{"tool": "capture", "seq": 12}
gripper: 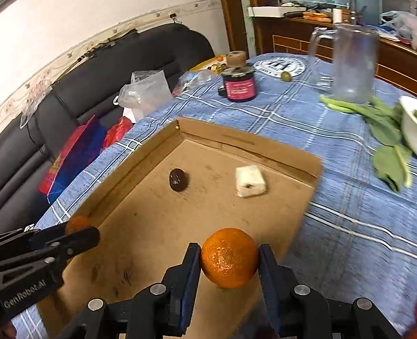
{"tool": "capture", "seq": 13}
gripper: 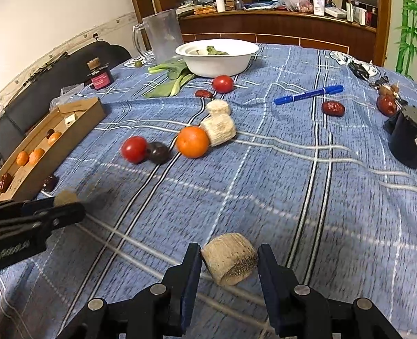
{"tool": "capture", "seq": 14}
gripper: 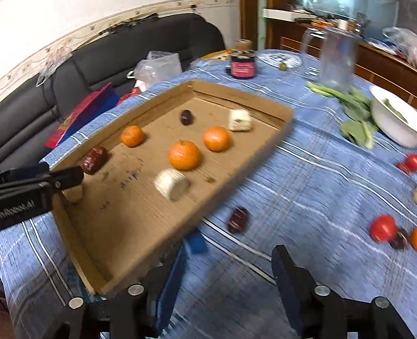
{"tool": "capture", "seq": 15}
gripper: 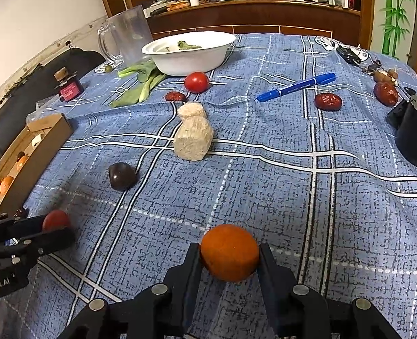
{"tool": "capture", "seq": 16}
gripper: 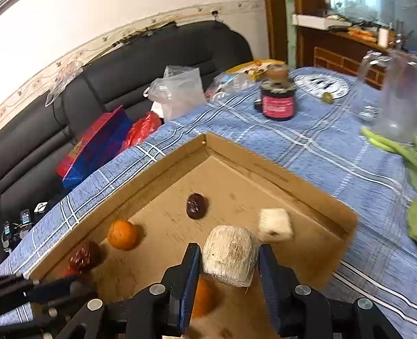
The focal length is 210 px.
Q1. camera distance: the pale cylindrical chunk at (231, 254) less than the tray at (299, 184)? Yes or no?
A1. Yes

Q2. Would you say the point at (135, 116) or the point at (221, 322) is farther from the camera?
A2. The point at (135, 116)

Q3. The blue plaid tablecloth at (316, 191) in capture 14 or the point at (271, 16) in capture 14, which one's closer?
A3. The blue plaid tablecloth at (316, 191) in capture 14

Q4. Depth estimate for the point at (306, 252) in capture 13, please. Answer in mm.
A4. 130 mm

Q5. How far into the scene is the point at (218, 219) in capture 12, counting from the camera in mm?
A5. 204 mm

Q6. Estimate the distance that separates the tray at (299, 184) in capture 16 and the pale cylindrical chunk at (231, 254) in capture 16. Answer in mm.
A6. 111 mm

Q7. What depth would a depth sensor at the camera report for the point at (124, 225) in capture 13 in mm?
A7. 179 mm

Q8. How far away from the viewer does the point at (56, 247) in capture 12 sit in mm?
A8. 111 mm

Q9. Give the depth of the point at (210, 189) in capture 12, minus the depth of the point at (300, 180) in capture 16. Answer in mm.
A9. 55 mm

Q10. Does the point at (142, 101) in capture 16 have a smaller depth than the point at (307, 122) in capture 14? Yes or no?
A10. No

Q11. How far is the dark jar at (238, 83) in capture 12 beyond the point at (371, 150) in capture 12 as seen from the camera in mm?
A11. 117 mm

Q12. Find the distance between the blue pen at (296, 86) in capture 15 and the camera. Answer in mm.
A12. 236 mm

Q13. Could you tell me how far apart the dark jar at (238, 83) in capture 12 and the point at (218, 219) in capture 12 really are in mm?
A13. 242 mm

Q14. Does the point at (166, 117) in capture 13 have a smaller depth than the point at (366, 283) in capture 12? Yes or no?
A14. No

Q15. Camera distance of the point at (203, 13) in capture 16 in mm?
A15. 1068 mm

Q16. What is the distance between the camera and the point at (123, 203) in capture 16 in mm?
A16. 228 mm

